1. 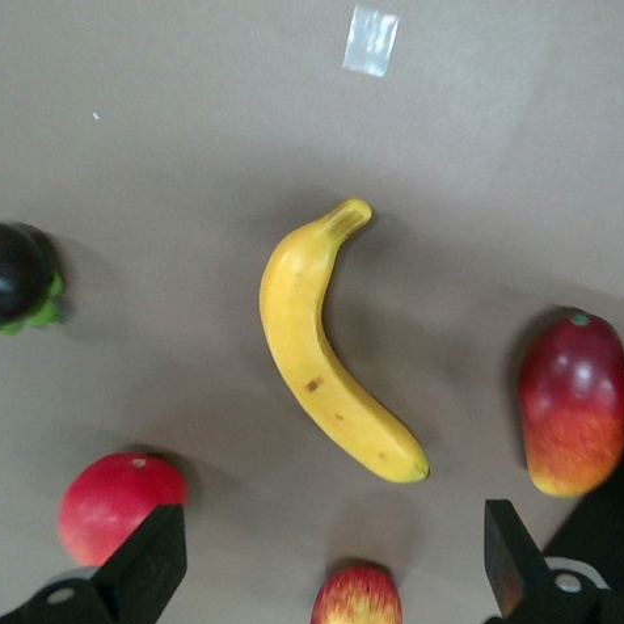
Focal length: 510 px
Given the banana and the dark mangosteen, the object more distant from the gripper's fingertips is the dark mangosteen.
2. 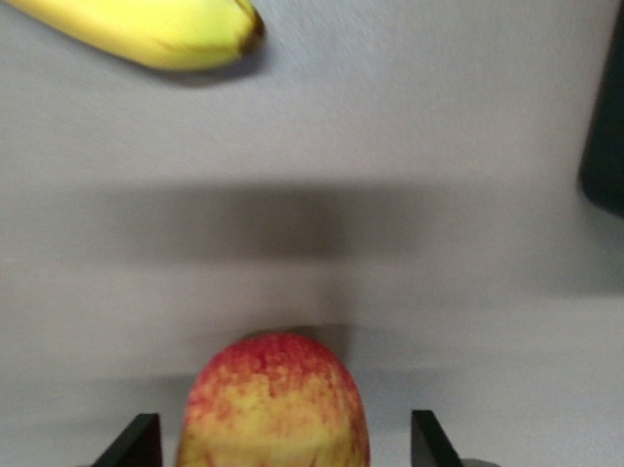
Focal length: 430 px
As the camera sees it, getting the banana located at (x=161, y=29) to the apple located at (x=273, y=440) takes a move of 2.8 cm to the right, 10.9 cm down and 1.1 cm forward.
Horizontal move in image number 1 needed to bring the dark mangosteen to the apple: right.
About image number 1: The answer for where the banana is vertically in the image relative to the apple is up.
